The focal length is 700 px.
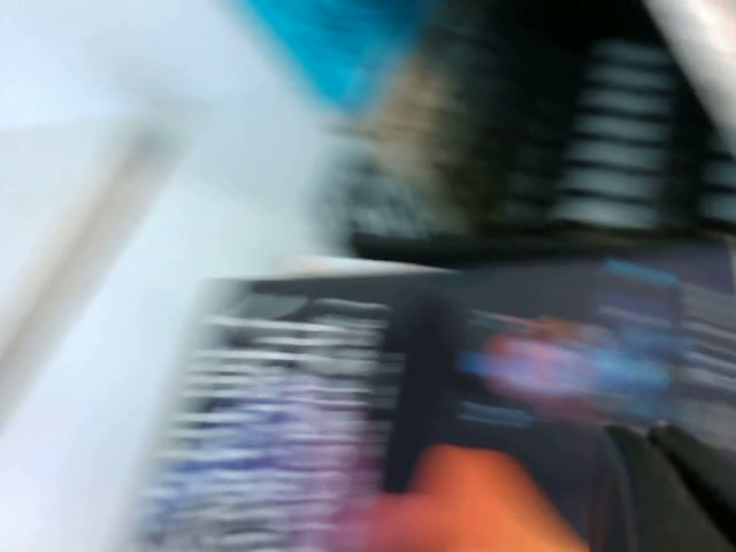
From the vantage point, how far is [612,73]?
465 mm

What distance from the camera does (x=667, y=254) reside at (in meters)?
0.241

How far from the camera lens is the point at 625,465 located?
101 millimetres

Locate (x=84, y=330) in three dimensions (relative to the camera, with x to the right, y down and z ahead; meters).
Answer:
(-0.234, 0.033, 0.584)

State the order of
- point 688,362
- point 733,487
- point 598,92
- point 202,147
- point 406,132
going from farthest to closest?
point 202,147 > point 598,92 > point 406,132 > point 688,362 > point 733,487

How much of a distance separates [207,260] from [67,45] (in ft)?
1.137

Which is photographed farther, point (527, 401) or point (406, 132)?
point (406, 132)

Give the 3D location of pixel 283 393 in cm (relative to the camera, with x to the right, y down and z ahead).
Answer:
(-3.5, 4.3, 29.2)

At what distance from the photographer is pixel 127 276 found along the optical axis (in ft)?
1.968

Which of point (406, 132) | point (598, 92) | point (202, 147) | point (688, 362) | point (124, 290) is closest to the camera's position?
point (688, 362)

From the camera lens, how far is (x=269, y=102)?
0.650 m

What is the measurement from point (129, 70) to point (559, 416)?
0.657 metres

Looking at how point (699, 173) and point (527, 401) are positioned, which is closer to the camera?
point (527, 401)

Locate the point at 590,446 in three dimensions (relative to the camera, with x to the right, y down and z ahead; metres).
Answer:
(0.070, 0.048, 0.218)

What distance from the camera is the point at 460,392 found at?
251 millimetres

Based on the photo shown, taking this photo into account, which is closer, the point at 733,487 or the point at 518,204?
the point at 733,487

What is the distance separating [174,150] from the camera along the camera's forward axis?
68.3 cm

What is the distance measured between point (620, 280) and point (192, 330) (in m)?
0.353

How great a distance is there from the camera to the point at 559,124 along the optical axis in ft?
1.421

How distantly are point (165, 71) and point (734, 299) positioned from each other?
63.5cm

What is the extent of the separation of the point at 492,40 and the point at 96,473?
0.383m

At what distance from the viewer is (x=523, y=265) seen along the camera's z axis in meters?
0.268

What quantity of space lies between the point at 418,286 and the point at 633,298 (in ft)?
0.276
